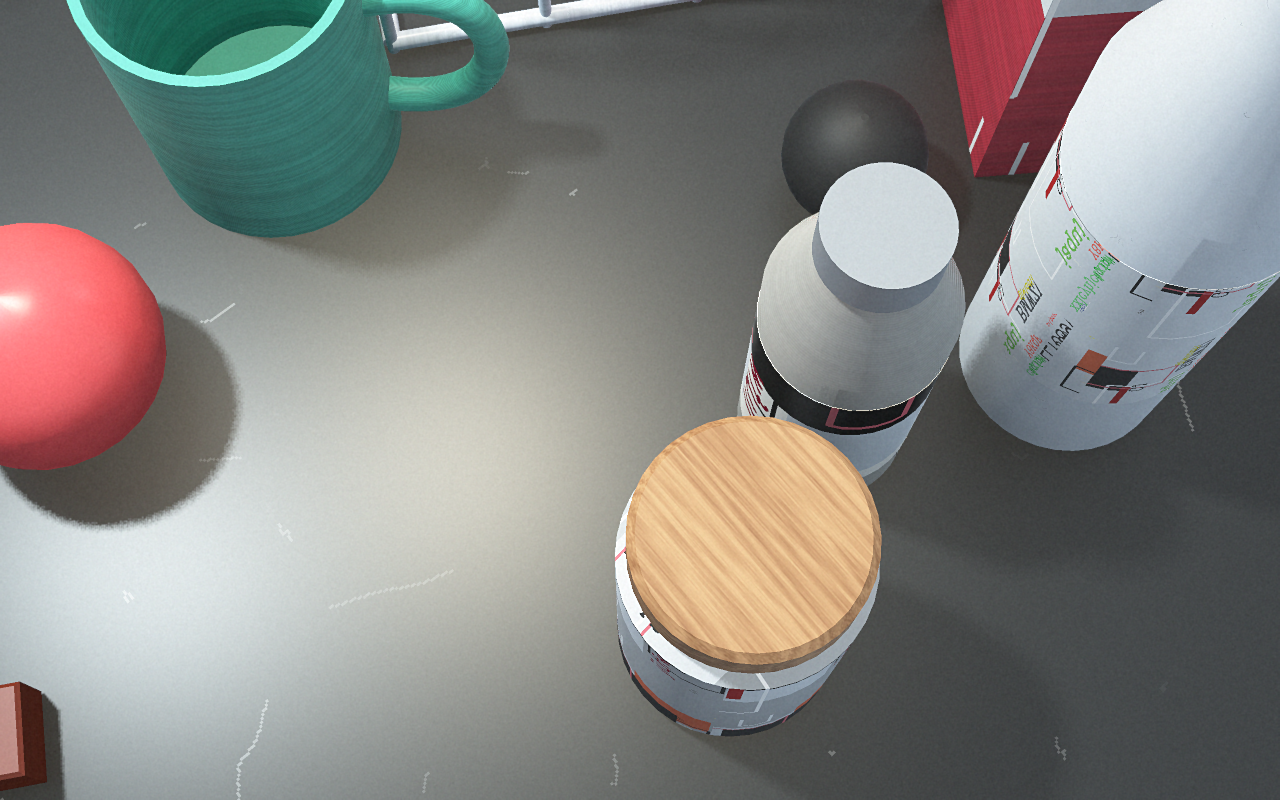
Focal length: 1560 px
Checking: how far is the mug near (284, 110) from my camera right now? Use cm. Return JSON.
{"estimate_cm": 40.8}
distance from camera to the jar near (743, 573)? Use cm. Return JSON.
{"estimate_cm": 33.2}
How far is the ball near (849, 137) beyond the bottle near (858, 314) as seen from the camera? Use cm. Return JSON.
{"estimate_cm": 9.1}
